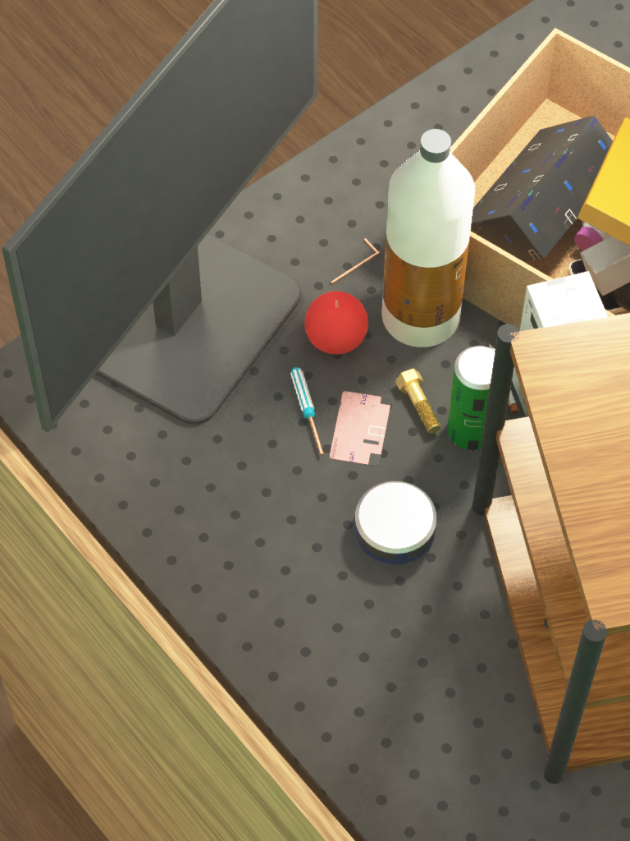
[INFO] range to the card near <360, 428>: 2.23 meters
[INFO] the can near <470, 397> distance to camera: 2.12 meters
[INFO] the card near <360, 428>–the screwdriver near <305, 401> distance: 0.07 meters
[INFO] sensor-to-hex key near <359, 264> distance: 2.34 meters
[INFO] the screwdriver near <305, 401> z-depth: 2.23 meters
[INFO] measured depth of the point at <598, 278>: 2.21 meters
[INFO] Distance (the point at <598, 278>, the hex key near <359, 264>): 0.28 meters
